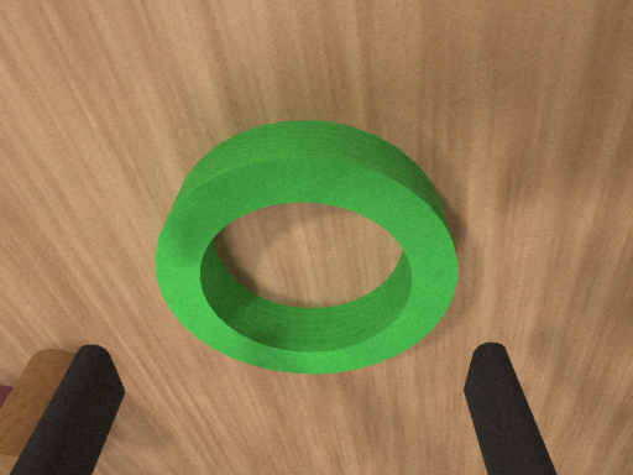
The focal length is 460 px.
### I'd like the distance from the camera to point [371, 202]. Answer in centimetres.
14.3 centimetres

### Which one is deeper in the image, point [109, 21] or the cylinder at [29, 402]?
The cylinder at [29, 402]

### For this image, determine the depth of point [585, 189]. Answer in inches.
6.6 inches

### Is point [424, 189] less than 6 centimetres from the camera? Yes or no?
No

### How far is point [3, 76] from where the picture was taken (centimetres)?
14.5 centimetres

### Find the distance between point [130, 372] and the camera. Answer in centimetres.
24.7 centimetres

